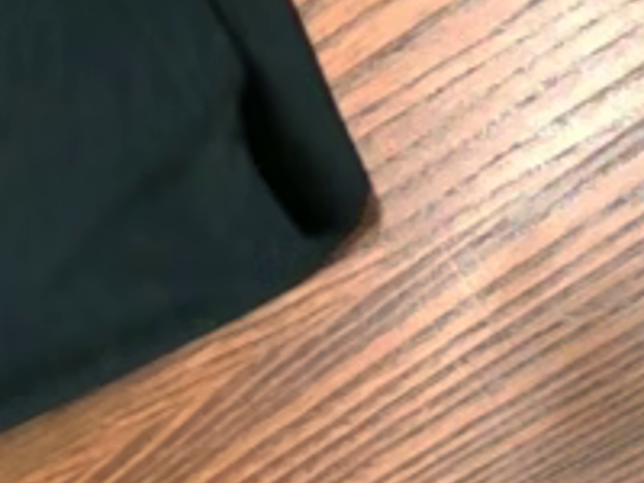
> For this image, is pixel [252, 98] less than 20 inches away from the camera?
Yes.
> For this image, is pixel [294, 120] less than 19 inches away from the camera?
Yes.
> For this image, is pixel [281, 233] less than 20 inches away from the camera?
Yes.
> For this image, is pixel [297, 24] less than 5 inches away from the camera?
No.
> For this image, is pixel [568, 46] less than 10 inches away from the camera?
Yes.
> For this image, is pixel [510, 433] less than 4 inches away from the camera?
No.
